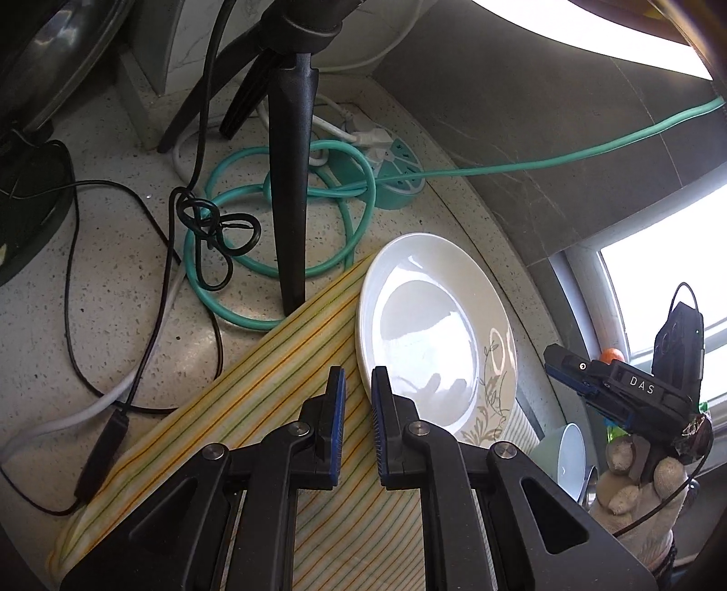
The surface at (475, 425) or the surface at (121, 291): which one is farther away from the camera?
the surface at (475, 425)

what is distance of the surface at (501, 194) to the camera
31.1 centimetres

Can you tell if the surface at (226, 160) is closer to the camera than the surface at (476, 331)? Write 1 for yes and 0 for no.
1

